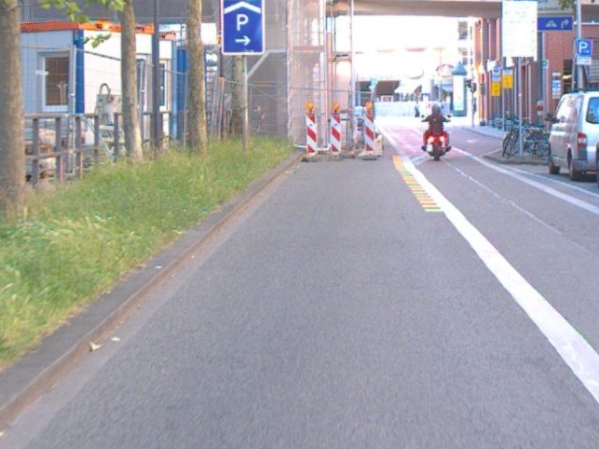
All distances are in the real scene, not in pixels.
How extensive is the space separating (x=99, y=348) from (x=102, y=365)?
1.43 ft

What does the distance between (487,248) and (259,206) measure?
24.6 ft

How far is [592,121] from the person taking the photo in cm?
3180

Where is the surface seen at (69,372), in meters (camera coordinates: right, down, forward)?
(-1.31, 0.80, 8.76)

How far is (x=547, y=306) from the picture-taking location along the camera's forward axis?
11.9 m

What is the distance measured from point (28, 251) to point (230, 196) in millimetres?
12042

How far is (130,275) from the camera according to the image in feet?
42.4

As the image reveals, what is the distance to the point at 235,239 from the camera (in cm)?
1758

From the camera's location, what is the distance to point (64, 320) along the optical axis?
33.1ft

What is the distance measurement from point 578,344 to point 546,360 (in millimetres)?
704

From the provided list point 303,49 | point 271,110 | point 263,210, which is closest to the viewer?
point 263,210

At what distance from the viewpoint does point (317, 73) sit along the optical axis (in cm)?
4935

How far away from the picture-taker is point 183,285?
43.3 feet

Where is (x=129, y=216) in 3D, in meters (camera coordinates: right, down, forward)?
(-1.71, -0.08, 15.22)

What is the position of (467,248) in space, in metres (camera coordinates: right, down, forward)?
(1.85, 0.25, 16.63)

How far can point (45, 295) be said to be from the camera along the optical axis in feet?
34.5

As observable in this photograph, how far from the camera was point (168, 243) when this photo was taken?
1542 centimetres

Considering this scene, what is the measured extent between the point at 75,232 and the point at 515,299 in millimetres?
3862

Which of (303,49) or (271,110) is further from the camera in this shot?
(271,110)

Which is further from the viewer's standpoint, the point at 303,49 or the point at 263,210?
the point at 303,49

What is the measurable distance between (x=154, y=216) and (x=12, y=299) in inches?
266

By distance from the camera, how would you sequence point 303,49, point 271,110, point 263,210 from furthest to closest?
point 271,110 → point 303,49 → point 263,210
